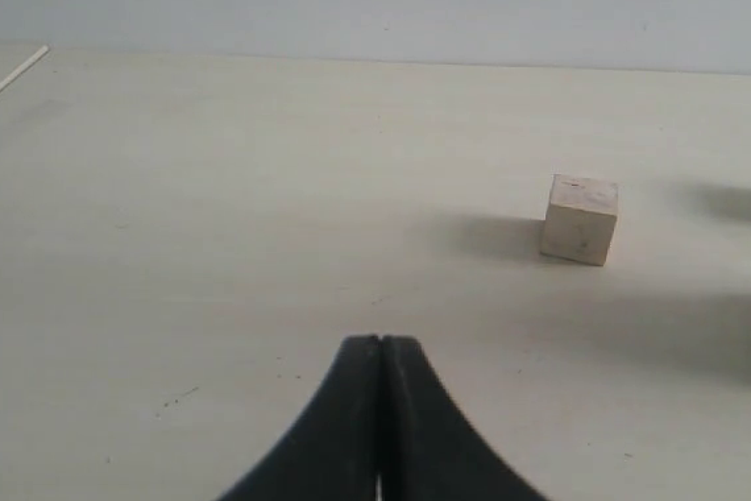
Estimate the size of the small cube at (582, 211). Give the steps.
True size ≈ 5.2 cm
Opposite edges: (573, 259), (589, 179)
Apparent size = sqrt((589 - 573)^2 + (259 - 179)^2) = 82 px
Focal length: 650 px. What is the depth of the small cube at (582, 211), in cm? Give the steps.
Depth = focal length * true size / apparent size = 650 * 5.2 / 82 = 41.2 cm
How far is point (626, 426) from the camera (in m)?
0.314
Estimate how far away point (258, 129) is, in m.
0.545
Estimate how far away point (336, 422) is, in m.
0.085
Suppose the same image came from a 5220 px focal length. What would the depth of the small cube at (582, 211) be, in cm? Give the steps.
Depth = focal length * true size / apparent size = 5220 * 5.2 / 82 = 331.0 cm
